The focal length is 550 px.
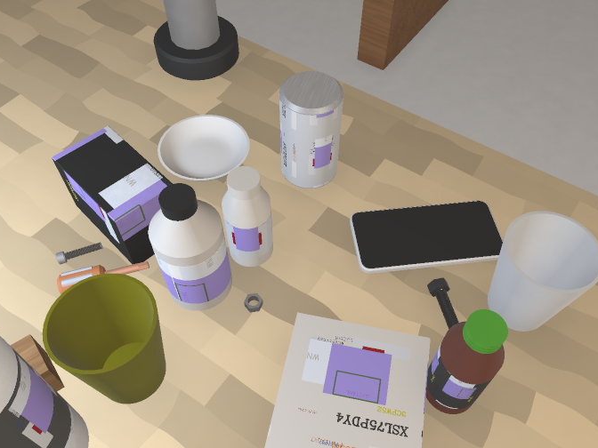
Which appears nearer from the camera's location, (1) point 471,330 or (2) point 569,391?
(1) point 471,330

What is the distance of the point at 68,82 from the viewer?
75.1 centimetres

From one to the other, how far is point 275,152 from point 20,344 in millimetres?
344

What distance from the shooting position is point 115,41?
0.805 m

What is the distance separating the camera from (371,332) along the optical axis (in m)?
0.509

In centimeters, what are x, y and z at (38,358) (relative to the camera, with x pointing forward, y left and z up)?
(47.8, 22.1, -11.5)

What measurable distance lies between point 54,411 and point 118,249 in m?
0.210

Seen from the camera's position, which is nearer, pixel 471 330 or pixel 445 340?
pixel 471 330

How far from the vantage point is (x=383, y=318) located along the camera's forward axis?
545mm

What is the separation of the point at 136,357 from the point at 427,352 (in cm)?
25.1

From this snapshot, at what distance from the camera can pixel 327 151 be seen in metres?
0.596

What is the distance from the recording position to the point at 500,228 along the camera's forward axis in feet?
2.002

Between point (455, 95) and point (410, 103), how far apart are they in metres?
0.177

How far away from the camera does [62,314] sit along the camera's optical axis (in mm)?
446

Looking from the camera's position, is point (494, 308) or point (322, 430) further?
point (494, 308)

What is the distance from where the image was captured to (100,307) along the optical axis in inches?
18.73

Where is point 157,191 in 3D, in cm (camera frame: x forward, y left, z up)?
(53.5, 13.5, 3.1)

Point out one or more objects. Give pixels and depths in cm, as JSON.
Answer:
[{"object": "bottle", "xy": [190, 249], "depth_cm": 47.1}, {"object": "cup", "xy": [108, 336], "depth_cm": 50.4}, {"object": "phone", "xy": [424, 236], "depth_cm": 59.3}]
